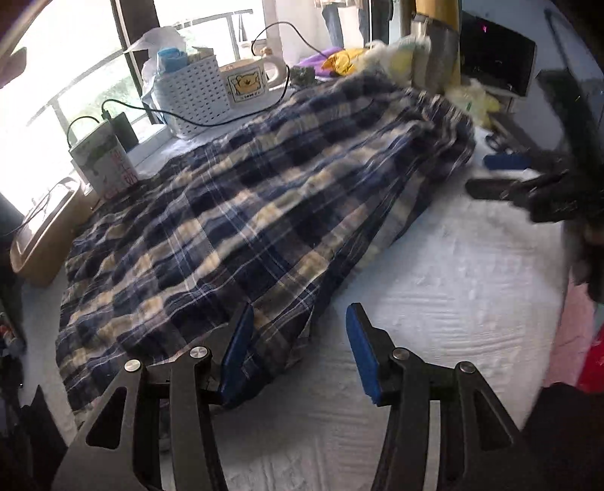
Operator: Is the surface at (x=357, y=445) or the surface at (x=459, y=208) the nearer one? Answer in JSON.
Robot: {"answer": "surface at (x=357, y=445)"}
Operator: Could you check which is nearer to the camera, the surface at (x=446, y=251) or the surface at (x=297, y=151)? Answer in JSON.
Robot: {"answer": "surface at (x=446, y=251)"}
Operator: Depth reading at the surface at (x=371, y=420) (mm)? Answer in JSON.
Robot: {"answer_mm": 94}
